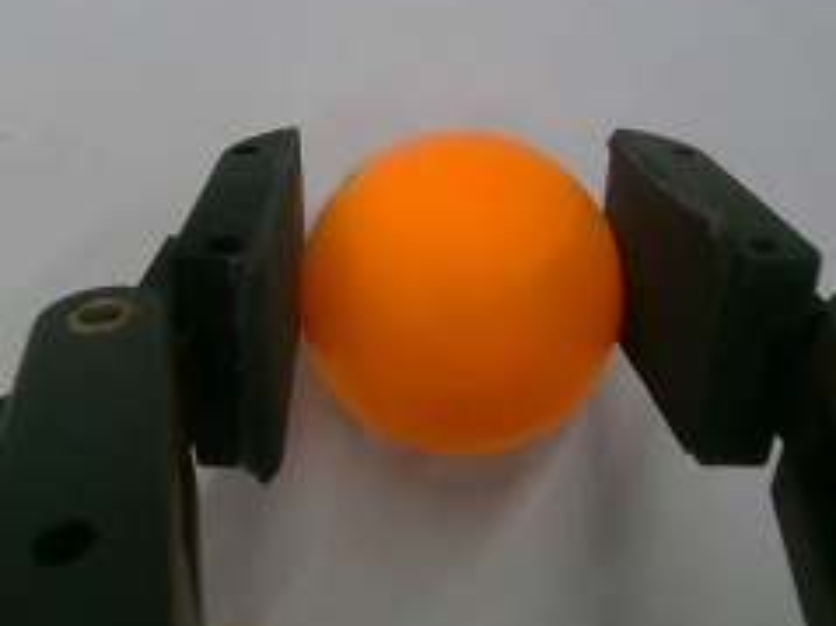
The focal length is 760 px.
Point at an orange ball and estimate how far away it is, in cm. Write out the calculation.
Pixel: (459, 295)
Edges: (461, 131), (461, 452)
Apparent span = 452 − 131 = 321 px
Actual span ≈ 4.0 cm
Distance from the camera = focal length × actual span / apparent span = 760 × 4.0 / 321 = 9.5 cm
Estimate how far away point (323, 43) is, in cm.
13.2
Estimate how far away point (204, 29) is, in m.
0.13
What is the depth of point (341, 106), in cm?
12.8
